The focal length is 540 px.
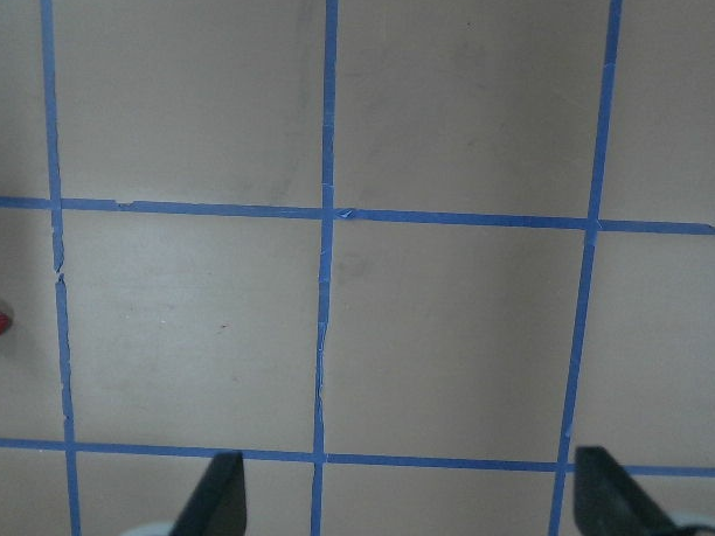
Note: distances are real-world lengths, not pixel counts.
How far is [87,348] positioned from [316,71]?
332 mm

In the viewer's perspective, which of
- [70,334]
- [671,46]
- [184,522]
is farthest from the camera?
[70,334]

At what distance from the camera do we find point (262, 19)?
1.502ft

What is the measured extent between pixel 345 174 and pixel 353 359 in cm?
17.2

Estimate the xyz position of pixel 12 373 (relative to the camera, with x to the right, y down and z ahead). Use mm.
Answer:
(-330, 100, 520)

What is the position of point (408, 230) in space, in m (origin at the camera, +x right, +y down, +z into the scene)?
(0.046, -0.034, 0.488)

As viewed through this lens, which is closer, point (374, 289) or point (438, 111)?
point (438, 111)

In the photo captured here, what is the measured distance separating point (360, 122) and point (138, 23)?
20.5 cm

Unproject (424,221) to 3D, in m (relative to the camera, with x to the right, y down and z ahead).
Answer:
(0.060, -0.042, 0.485)

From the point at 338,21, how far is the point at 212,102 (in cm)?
12.8

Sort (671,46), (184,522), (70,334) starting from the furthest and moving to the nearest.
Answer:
(70,334) > (671,46) > (184,522)

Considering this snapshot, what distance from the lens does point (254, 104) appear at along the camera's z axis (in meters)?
0.47

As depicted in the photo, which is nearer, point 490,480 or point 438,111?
point 438,111

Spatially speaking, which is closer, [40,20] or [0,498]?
[40,20]

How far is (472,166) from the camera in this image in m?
0.48

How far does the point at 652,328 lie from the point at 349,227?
0.972 feet

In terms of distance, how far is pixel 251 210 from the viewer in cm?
48.8

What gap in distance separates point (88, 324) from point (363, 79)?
0.34 meters

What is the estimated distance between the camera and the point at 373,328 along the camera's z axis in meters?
0.51

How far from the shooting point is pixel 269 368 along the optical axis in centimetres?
51.5

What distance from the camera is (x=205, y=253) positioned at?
0.50m

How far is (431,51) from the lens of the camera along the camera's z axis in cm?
45.9

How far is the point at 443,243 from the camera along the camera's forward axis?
0.49 m
